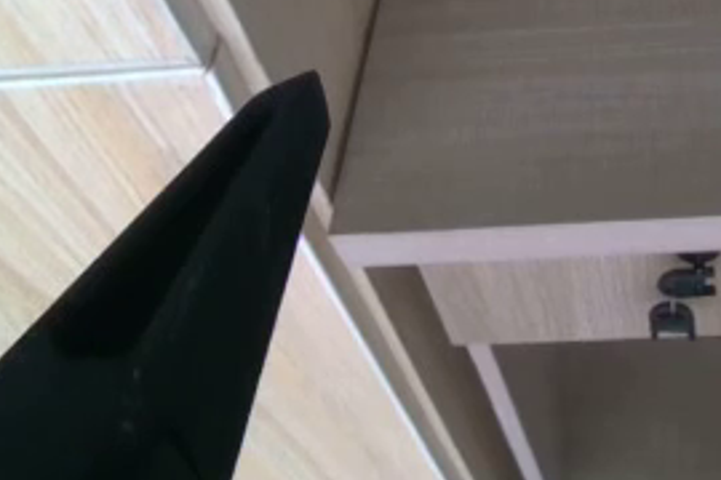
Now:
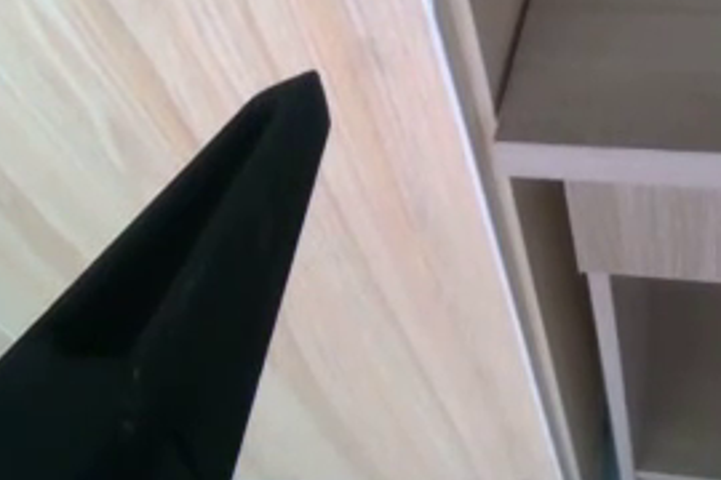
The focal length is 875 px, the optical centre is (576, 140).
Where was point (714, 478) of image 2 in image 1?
out of view
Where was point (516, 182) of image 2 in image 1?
[370, 271]
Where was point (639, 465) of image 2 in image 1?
out of view
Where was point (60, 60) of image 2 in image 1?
out of view
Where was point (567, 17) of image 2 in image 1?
[403, 87]
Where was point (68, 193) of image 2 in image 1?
out of view
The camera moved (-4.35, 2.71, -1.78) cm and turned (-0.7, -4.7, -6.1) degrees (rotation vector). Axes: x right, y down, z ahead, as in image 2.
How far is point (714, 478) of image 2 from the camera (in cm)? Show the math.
Same point in image 1: out of view, so can't triangulate
Depth ≈ 84.0 cm
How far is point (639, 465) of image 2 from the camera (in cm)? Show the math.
Same point in image 1: out of view, so can't triangulate
Depth ≈ 85.1 cm
